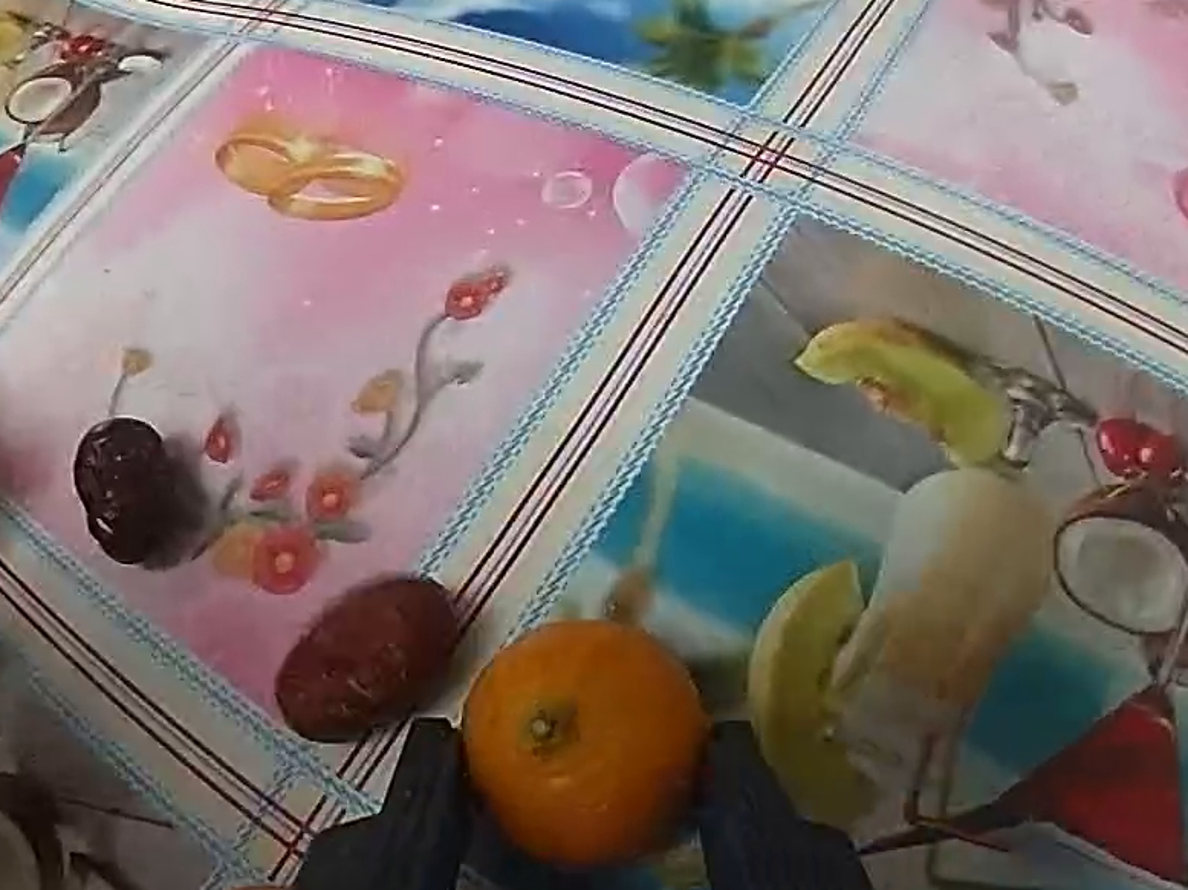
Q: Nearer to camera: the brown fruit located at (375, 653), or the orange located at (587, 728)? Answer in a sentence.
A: Depth-wise, of the brown fruit located at (375, 653) and the orange located at (587, 728), the nearer is the orange.
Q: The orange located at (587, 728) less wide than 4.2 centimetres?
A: yes
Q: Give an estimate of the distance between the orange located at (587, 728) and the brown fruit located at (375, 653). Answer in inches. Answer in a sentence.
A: The brown fruit located at (375, 653) lies at a distance from the orange located at (587, 728) of about 1.5 inches.
